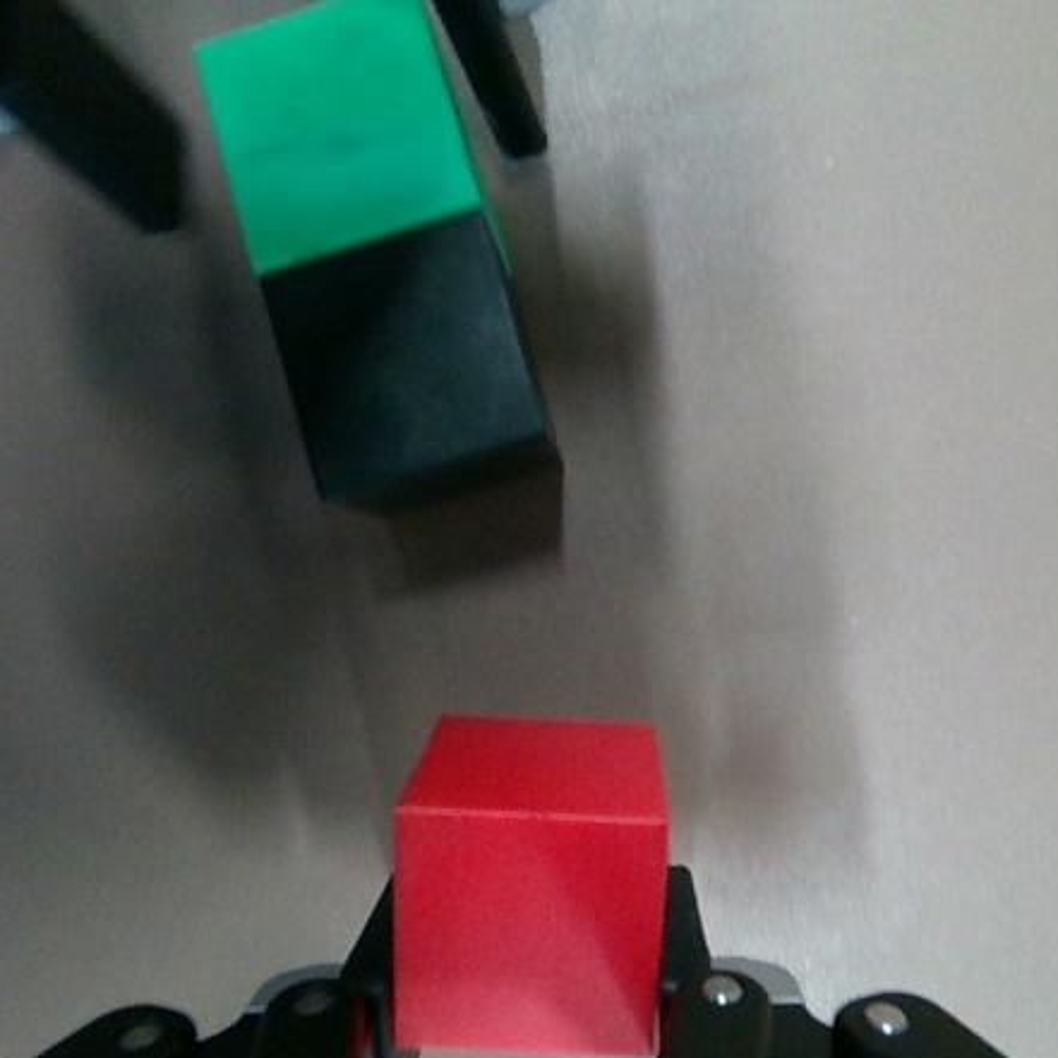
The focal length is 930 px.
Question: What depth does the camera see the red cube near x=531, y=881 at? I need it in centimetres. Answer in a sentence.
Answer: In camera coordinates, the red cube near x=531, y=881 has a depth of 12 centimetres.

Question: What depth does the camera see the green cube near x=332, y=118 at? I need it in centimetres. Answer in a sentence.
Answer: In camera coordinates, the green cube near x=332, y=118 has a depth of 13 centimetres.

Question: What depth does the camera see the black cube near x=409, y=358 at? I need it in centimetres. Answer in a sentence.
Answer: In camera coordinates, the black cube near x=409, y=358 has a depth of 13 centimetres.

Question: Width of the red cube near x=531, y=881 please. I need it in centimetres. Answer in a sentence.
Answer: The width across the red cube near x=531, y=881 works out to 3 centimetres.

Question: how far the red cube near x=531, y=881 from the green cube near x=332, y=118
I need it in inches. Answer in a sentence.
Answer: The 3D distance between the red cube near x=531, y=881 and the green cube near x=332, y=118 comes to 4 inches.

